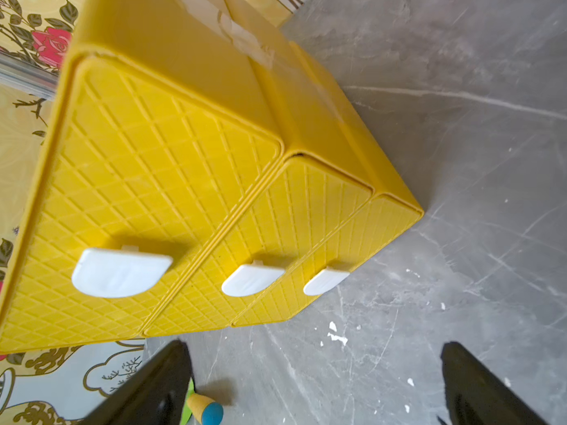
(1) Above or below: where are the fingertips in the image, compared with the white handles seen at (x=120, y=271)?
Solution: The fingertips appear below the white handles seen at (x=120, y=271) in the image.
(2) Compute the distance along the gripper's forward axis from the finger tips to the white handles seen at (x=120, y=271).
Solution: That'd be 0.036 m.
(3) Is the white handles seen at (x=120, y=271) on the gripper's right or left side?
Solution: Should be left.
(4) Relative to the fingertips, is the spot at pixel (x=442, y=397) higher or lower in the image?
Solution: In the image, the spot at pixel (x=442, y=397) appears lower than the fingertips.
